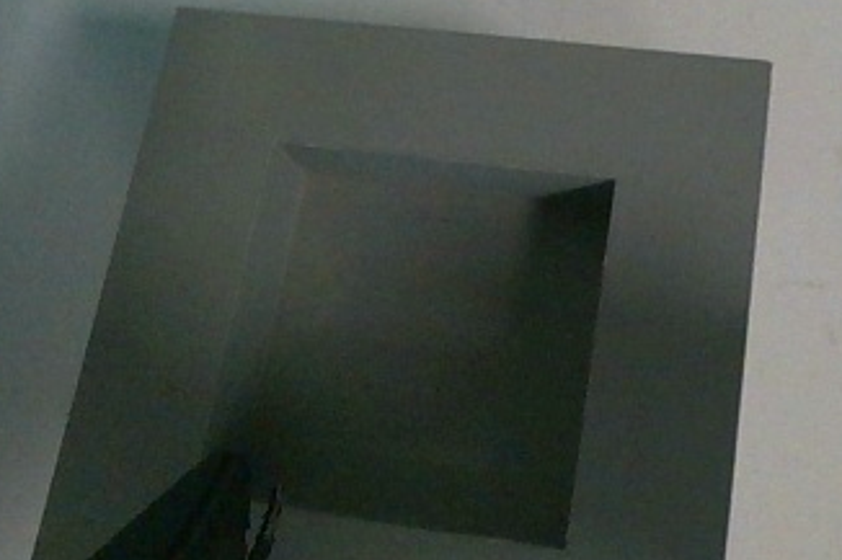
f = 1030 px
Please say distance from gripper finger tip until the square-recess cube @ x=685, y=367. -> 33 millimetres
